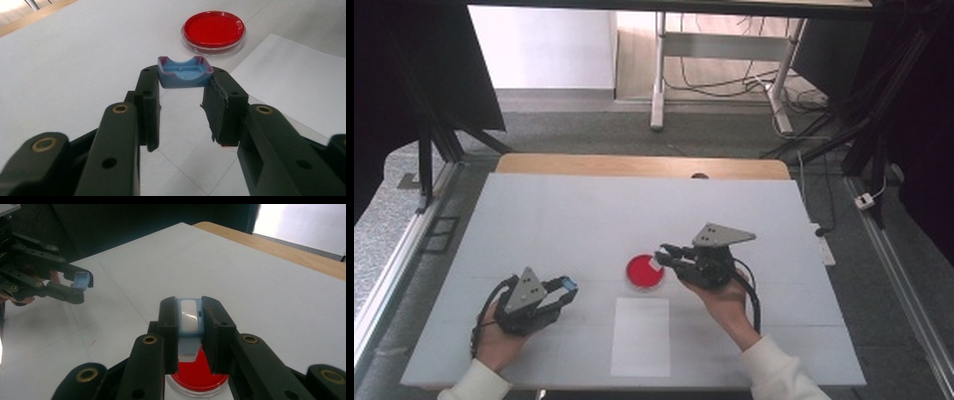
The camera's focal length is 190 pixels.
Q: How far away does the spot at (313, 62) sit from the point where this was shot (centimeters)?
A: 20.4cm
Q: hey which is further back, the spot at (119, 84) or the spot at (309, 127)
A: The spot at (119, 84)
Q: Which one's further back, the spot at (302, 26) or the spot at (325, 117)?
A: The spot at (302, 26)
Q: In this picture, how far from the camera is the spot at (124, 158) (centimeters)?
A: 5.4cm
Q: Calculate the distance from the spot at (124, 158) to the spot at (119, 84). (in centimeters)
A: 16.6cm
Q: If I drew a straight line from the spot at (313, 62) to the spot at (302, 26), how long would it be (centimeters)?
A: 7.1cm
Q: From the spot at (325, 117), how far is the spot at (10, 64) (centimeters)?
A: 37.5cm
